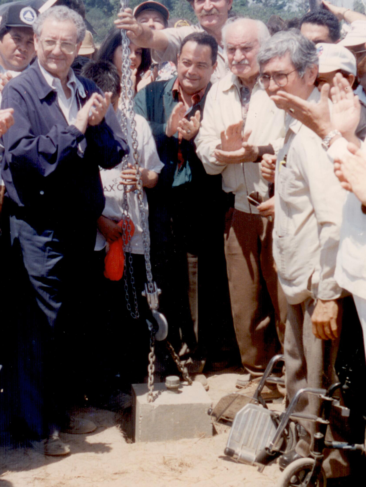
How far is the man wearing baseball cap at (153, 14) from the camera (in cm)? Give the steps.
Opposite edges: (133, 14), (169, 14)
Physical span ≈ 36.6 cm
Span in pixels = 169 − 133 = 36 px
Focal length ≈ 650 px
Depth = focal length × physical span ÷ span in pixels = 650 × 36.6 ÷ 36 = 660.8 cm
